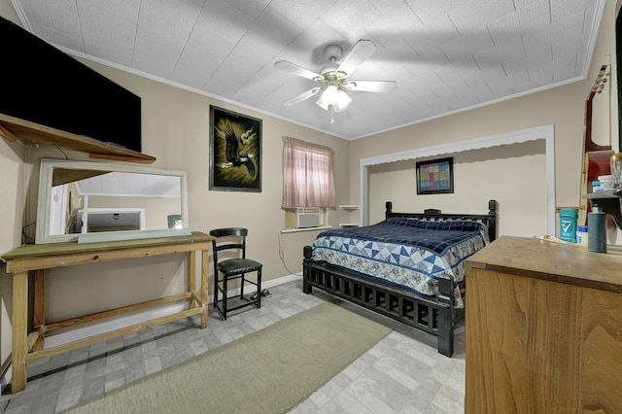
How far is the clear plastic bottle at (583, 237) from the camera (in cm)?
126.6
